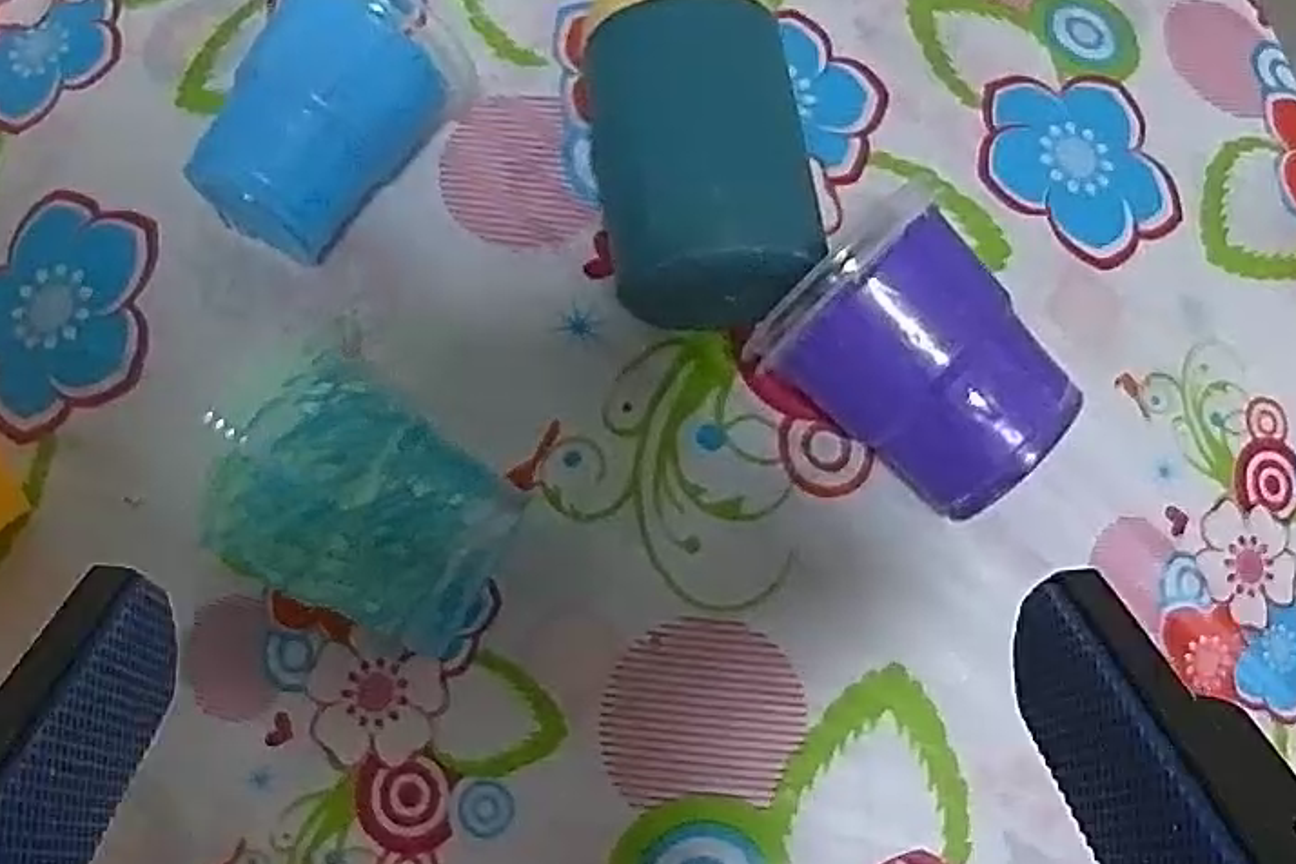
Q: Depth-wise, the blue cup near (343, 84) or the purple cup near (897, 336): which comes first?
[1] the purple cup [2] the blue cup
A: 1
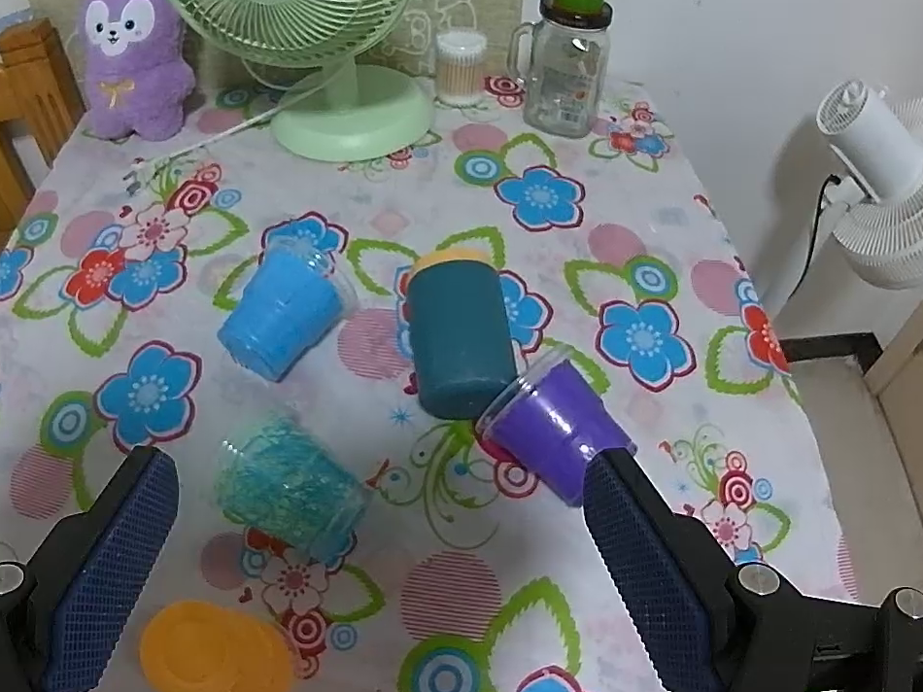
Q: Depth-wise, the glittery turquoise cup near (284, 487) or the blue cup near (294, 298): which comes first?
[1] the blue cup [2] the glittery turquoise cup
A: 2
